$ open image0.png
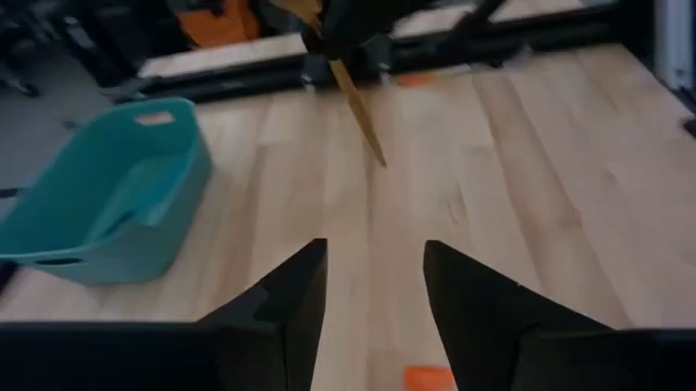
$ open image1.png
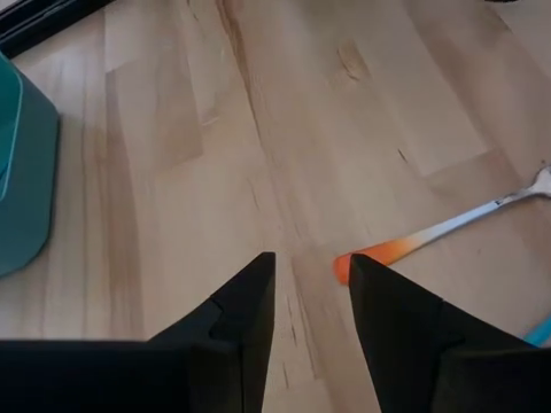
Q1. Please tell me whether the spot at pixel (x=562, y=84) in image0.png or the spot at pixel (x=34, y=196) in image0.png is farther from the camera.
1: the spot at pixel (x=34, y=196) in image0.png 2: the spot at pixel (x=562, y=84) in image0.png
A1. 2

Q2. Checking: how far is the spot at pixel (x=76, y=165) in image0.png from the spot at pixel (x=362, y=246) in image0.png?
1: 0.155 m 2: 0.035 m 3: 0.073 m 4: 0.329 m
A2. 4

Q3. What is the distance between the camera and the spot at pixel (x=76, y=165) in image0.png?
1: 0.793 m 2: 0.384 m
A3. 2

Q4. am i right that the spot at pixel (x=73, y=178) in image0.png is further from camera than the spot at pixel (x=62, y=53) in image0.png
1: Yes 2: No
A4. 2

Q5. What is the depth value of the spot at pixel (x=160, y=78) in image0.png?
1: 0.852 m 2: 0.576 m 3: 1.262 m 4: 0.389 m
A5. 2

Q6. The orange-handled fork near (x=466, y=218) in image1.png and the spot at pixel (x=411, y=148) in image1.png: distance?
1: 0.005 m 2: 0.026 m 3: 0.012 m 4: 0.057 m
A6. 4

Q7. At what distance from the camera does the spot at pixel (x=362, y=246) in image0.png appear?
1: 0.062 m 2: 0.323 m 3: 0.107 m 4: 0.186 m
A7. 2

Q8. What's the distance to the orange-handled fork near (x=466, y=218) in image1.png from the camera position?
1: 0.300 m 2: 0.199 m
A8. 2

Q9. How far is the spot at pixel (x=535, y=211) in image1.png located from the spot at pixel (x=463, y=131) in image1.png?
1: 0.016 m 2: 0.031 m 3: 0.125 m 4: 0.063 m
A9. 4

